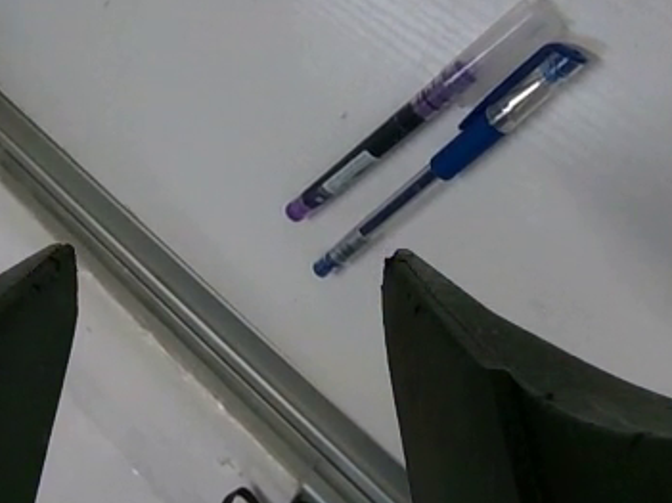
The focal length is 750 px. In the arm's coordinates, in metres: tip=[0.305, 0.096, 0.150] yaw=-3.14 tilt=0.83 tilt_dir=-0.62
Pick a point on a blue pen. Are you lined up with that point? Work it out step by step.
Blue pen: at (527, 90)
Spot straight below the gripper: (513, 100)
Gap right in the picture: about 0.004 m
Gap up in the picture: about 0.004 m
Picture right, in the arm's axes = (cos(yaw), sin(yaw)) = (cos(-3.14), sin(-3.14)) = (-1.000, -0.002)
Picture up, in the arm's axes = (-sin(yaw), cos(yaw)) = (0.002, -1.000)
Move = gap right * picture right + gap up * picture up = 0.004 * (-1.000, -0.002) + 0.004 * (0.002, -1.000) = (-0.004, -0.004) m
Target = tip + move = (0.305, 0.096) + (-0.004, -0.004) = (0.301, 0.092) m
Distance to move = sqrt((-0.004)^2 + (-0.004)^2) = 0.006 m
Lined up (within 0.02 m)? 0.006 < 0.02, so yes
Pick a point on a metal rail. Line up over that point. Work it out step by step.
Metal rail: at (357, 482)
Spot straight below the gripper: (513, 100)
Gap right in the picture: about -0.055 m
Gap up in the picture: about -0.220 m
Picture right, in the arm's axes = (cos(yaw), sin(yaw)) = (cos(-3.14), sin(-3.14)) = (-1.000, -0.002)
Picture up, in the arm's axes = (-sin(yaw), cos(yaw)) = (0.002, -1.000)
Move = gap right * picture right + gap up * picture up = -0.055 * (-1.000, -0.002) + (-0.220) * (0.002, -1.000) = (0.055, 0.220) m
Target = tip + move = (0.305, 0.096) + (0.055, 0.220) = (0.360, 0.316) m
Distance to move = sqrt(0.055^2 + 0.220^2) = 0.227 m
Lined up already (within 0.02 m)? 0.227 >= 0.02, so no
